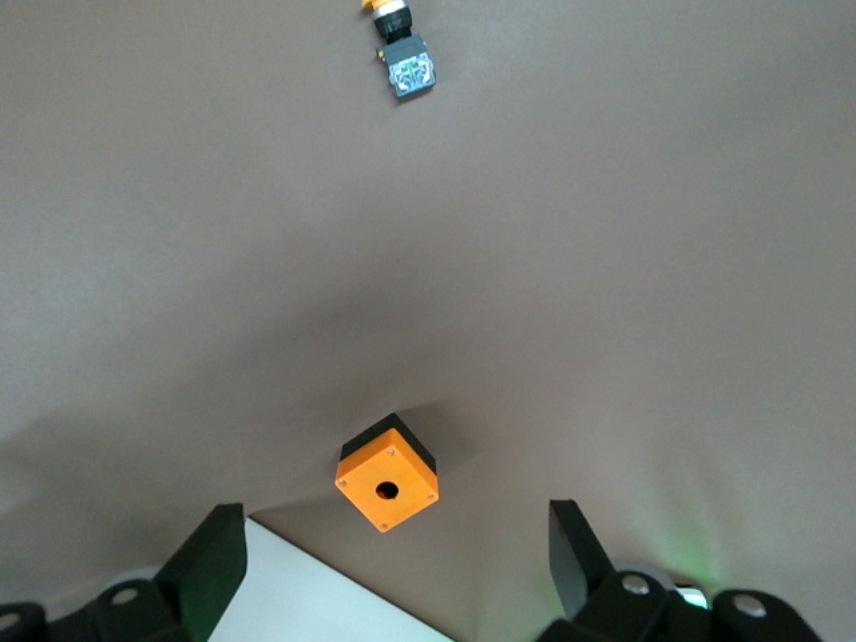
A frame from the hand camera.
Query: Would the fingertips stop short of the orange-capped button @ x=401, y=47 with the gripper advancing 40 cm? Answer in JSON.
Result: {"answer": false}
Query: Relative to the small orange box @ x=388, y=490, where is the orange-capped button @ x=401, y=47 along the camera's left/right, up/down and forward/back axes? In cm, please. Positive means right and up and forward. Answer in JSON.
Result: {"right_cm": 2.0, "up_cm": 38.1, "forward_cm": -11.3}
